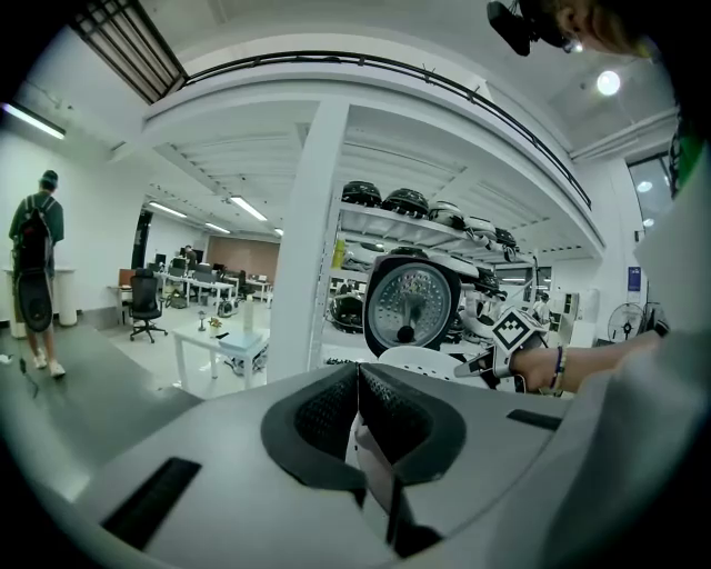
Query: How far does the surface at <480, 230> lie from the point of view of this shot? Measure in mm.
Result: about 1092 mm
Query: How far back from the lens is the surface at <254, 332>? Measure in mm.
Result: about 1410 mm
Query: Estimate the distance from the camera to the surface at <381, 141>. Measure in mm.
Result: about 1486 mm
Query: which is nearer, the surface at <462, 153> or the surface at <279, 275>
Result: the surface at <279, 275>
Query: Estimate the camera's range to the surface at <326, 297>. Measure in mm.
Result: about 1024 mm
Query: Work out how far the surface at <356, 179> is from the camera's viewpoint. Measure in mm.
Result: about 2328 mm
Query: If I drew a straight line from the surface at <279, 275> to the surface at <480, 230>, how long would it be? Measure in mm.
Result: about 1444 mm
